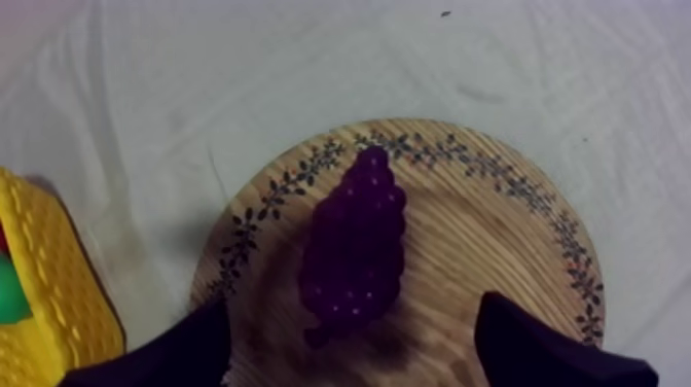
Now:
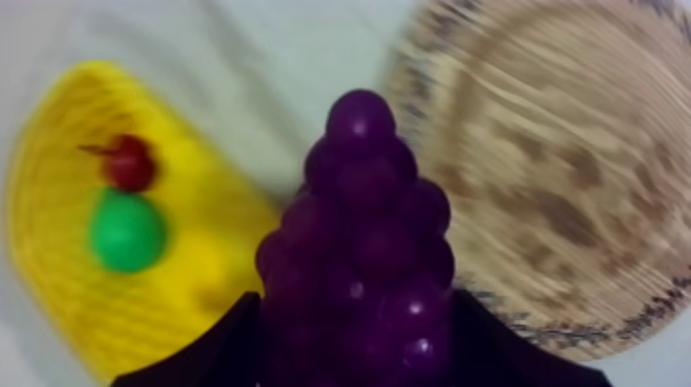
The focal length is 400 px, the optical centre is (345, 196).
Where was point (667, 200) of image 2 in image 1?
out of view
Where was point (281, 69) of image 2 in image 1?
[137, 194]
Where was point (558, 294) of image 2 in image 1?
out of view
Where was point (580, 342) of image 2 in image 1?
out of view
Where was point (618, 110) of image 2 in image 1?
[436, 311]
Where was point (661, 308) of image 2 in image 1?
out of view
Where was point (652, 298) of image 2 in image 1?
out of view
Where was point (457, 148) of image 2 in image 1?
[262, 310]
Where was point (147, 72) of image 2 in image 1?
[46, 153]
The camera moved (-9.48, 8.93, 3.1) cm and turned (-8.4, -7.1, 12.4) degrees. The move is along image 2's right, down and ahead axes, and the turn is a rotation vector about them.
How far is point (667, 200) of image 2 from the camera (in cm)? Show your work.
Match in image 1: out of view, so can't triangulate
Depth: about 24.2 cm
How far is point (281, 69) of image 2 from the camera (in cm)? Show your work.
Match in image 1: (137, 194)
Lens distortion: too large to triangulate
Depth: about 31.3 cm
